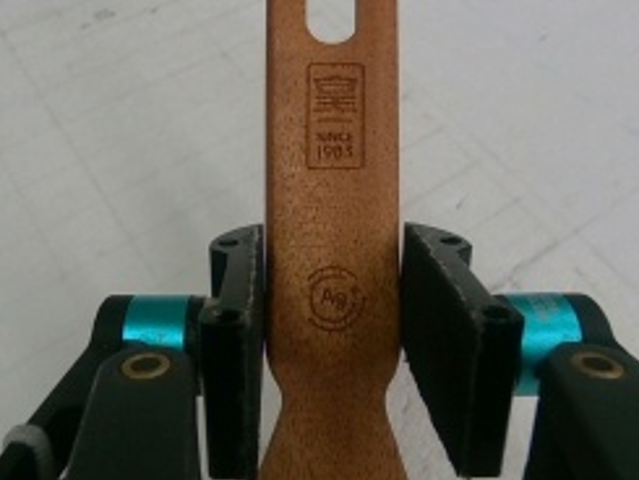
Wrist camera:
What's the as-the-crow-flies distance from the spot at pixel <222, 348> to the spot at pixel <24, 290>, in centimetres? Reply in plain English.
The straight-line distance between the spot at pixel <222, 348> and the spot at pixel <24, 290> is 12.6cm.
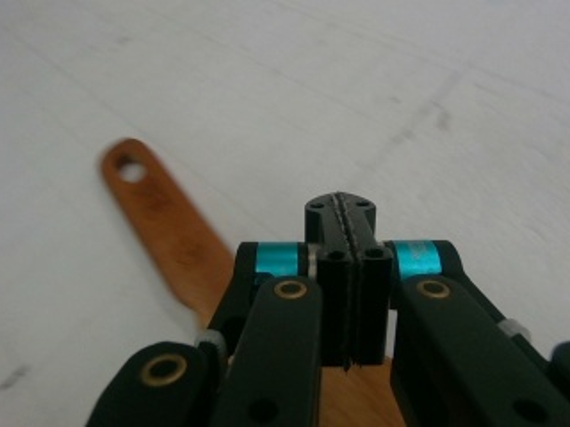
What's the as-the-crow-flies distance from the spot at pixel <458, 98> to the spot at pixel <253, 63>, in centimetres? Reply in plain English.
The straight-line distance between the spot at pixel <458, 98> and the spot at pixel <253, 63> is 10.6cm.
